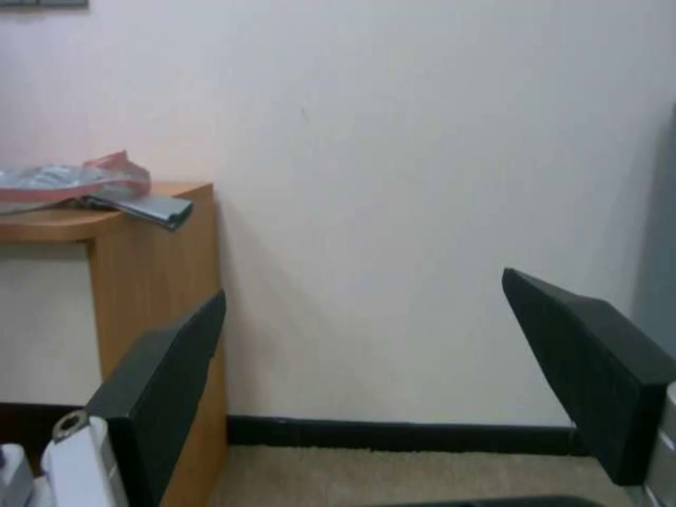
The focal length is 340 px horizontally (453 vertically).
The spot at [17, 370] is at a depth of 389 mm.
Taking depth into account, the spot at [51, 291] and the spot at [522, 446] are 871 mm apart.
Measured from the camera, the spot at [51, 291] is 367 mm away.
The distance from the camera to the spot at [522, 446] is 755 mm.
In this image, the depth of the spot at [568, 142] is roughly 625 mm.
The range from the camera to the spot at [429, 315] is 705 mm.
